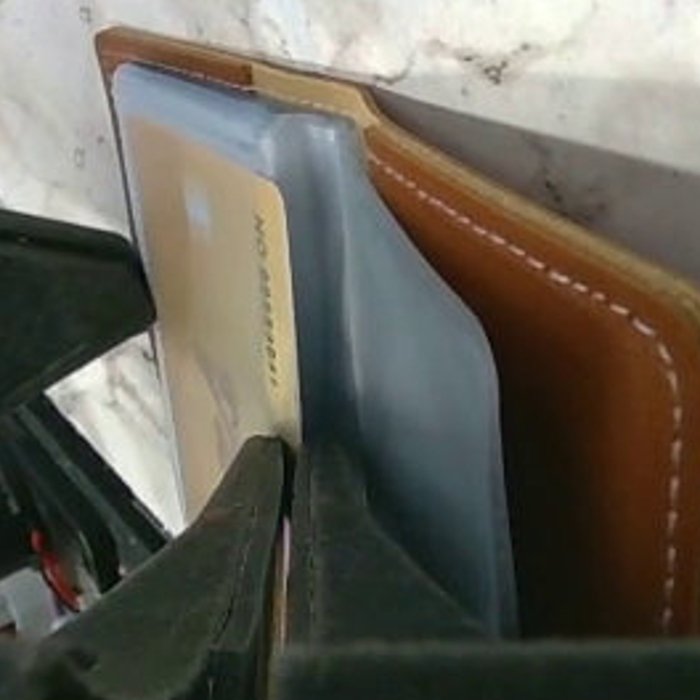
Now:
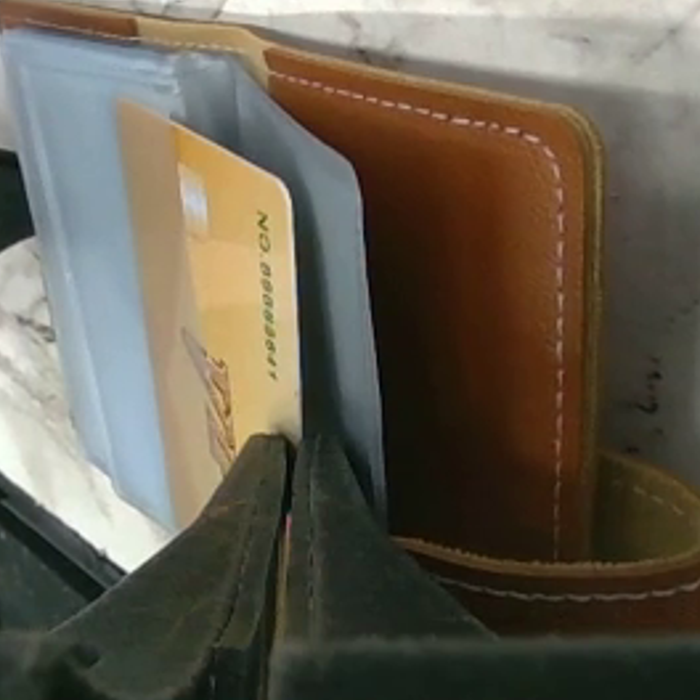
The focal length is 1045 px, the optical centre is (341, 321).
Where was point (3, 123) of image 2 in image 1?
[125, 157]
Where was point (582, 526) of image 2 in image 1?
out of view
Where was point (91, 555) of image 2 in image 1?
hidden
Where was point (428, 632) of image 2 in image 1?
on the gripper
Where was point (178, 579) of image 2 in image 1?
on the gripper
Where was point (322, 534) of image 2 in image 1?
on the gripper
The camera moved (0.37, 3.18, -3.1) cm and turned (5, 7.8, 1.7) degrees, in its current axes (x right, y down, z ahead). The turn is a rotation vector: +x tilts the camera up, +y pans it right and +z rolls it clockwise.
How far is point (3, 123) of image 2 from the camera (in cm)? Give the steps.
In image 1: (125, 157)
Lens distortion: small
Corrected for the turn = (125, 157) rotated by (-5, -7.8, -1.7) degrees = (-29, 254)
Disparity in y = 254 - 123 = 131 px
Pixels from centre = 254 - 321 = -67 px
Depth = (focal length * move down - pixels from centre * move ahead) / disparity = (1045 * 3.18 - (-67) * (-3.1)) / 131 = (3323.1 - 207.7) / 131 = 3115.4 / 131 = 23.8 cm
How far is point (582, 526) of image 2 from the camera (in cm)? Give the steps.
In image 1: out of view, so can't triangulate
Depth ≈ 12.2 cm
